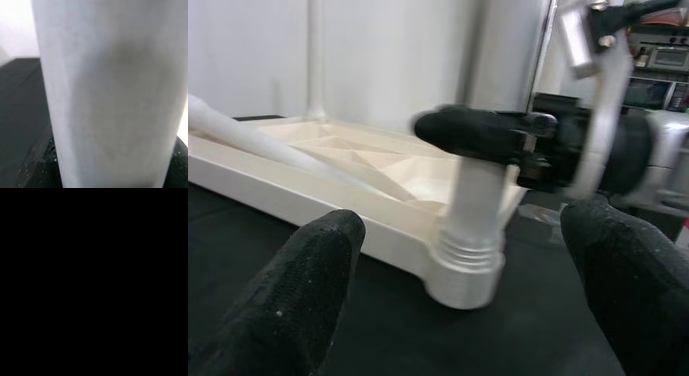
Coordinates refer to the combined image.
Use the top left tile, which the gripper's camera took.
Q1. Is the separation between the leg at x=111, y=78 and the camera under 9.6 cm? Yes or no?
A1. yes

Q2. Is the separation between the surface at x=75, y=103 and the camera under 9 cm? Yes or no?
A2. yes

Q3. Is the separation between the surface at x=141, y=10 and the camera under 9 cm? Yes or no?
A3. yes

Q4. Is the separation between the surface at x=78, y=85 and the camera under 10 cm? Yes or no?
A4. yes

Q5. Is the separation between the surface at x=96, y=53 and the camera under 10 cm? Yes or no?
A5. yes

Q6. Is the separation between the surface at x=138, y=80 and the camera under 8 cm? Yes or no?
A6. yes

